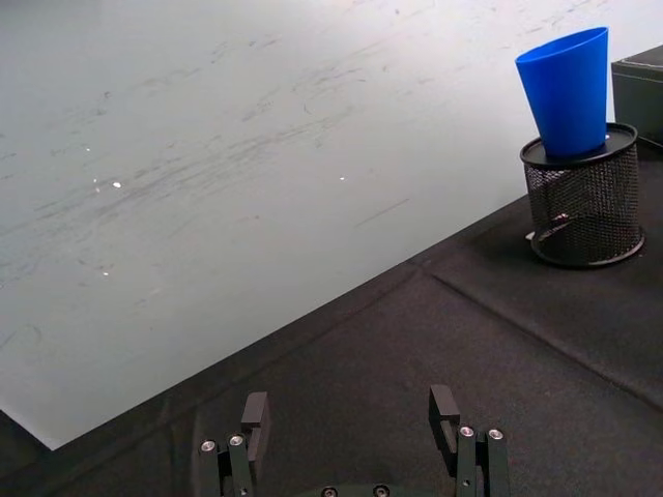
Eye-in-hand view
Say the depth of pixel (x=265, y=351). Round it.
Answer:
The camera is 41 centimeters from pixel (x=265, y=351).
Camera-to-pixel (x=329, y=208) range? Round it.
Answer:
It's 71 centimeters away.
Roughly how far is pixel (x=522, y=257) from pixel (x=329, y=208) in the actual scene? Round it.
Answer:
About 38 centimeters, straight-line.
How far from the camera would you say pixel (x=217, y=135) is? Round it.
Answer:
Estimated at 62 centimeters.
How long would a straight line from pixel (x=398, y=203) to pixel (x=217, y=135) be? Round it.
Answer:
That's roughly 34 centimeters.
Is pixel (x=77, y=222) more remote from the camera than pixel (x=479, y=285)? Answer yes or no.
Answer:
yes
